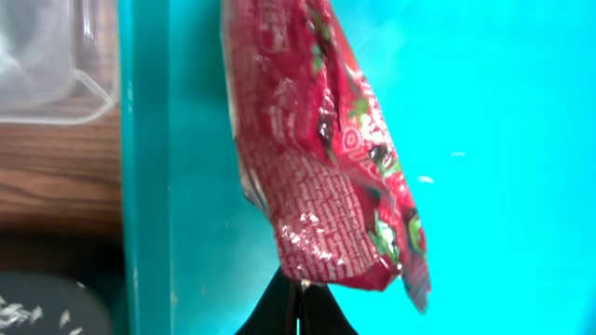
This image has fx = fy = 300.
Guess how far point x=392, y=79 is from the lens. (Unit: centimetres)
~14.9 centimetres
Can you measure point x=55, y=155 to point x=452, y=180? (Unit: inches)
~8.0 inches
